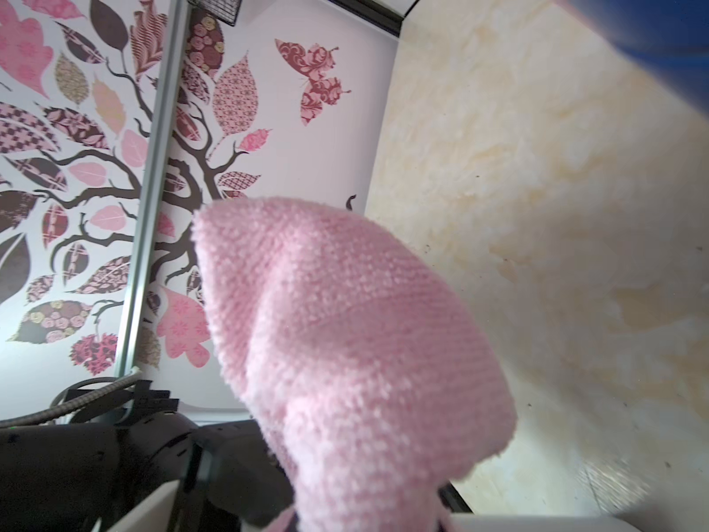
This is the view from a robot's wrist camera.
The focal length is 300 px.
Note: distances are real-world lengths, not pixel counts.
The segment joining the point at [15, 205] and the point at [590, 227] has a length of 0.862 metres.
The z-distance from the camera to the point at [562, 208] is 0.251 metres.
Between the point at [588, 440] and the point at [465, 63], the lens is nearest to the point at [588, 440].
